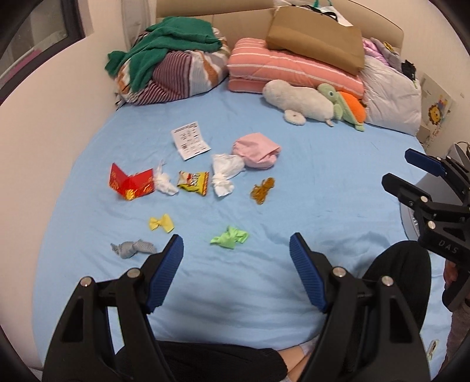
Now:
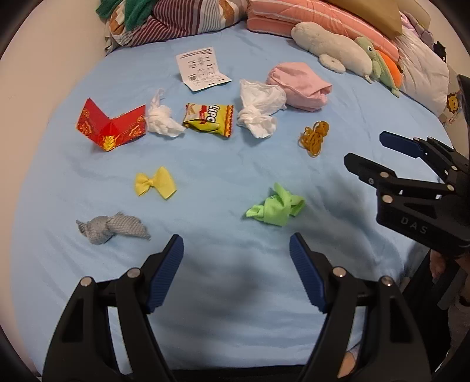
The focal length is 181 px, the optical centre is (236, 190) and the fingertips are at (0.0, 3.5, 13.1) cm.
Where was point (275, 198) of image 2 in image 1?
[227, 232]
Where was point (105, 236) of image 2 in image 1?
[131, 253]
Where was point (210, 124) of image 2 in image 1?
[194, 187]
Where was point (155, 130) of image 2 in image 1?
[160, 189]
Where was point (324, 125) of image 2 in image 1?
[270, 181]
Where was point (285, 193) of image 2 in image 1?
[231, 229]
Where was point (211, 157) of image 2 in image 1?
[194, 208]
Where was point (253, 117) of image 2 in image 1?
[219, 181]
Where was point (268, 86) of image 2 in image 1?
[231, 156]
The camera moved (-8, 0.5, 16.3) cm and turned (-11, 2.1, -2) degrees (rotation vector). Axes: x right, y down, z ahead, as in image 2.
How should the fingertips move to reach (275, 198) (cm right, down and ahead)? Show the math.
Match in image 1: (227, 232)
Lens distortion: small
Without the rotation = (227, 232) rotated by (11, -2.1, 2) degrees = (220, 196)
Disparity in x = 220 - 275 = -55 px
Pixels from centre = 220 - 236 = -16 px
Depth = (focal length · move right - pixels from centre · move ahead) / disparity = (181 · (-8) - (-16) · 16.3) / (-55) = (-1448 - (-260.8)) / (-55) = -1187.2 / (-55) = 21.6 cm
Right of the camera ≈ 4.8 cm
Down from the camera ≈ 0.9 cm
From the fingertips = (right, down, depth) - fingertips = (4.8, 0.9, 21.6) - (0.0, 3.5, 13.1) = (4.8, -2.6, 8.5) cm
Is that point where the fingertips would close? no
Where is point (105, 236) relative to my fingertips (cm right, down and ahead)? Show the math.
Match in image 1: (131, 253)
Lens distortion: too large to triangulate
Estimated depth ≈ 19.5 cm
Right of the camera ≈ -17.9 cm
Down from the camera ≈ 6.3 cm
From the fingertips = (right, down, depth) - fingertips = (-17.9, 6.3, 19.5) - (0.0, 3.5, 13.1) = (-17.9, 2.8, 6.4) cm
Is that point where the fingertips would close? no
